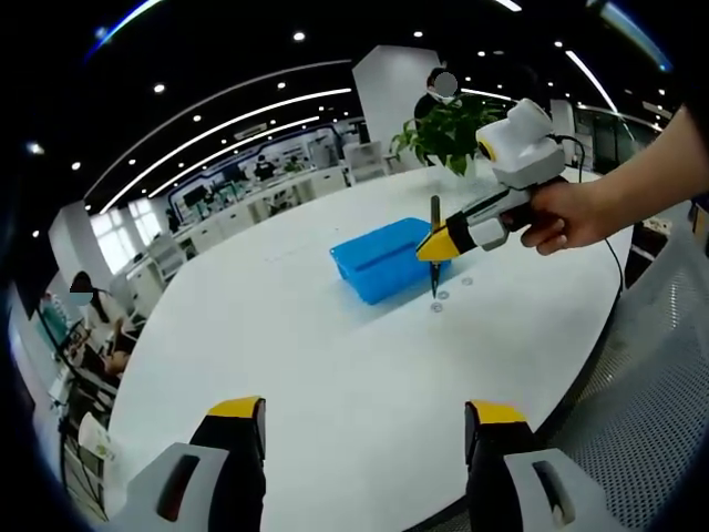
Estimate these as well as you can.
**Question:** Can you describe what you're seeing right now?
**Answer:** In an open office, a person's hand holds a white, black and yellow gripper device over a large white table, next to a blue container and a few small, clear ring-like objects.

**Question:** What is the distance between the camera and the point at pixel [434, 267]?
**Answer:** ~25.5 centimeters.

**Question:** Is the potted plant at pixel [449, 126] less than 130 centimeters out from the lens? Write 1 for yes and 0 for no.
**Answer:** 1

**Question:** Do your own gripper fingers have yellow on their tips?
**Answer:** Yes, both tips do.

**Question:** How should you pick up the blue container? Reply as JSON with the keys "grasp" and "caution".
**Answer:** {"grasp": "close the jaws gently on the rim or one side wall", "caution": "keep it level and avoid squeezing hard, as the sides may flex"}

